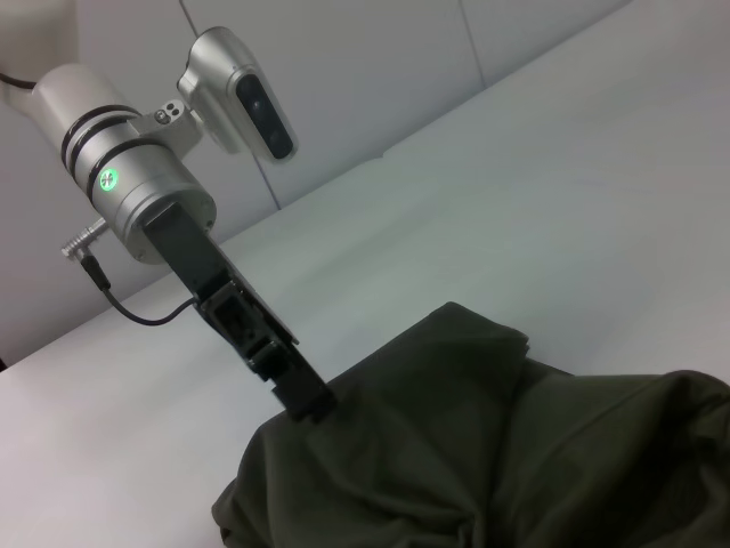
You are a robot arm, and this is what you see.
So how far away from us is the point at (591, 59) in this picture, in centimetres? I'd say 100.0 cm.
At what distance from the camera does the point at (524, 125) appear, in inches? Maybe 34.3 in.
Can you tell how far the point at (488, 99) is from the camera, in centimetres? 102.9 cm, roughly.
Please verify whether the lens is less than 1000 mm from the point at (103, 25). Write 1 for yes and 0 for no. 1
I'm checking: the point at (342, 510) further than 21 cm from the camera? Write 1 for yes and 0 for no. 1
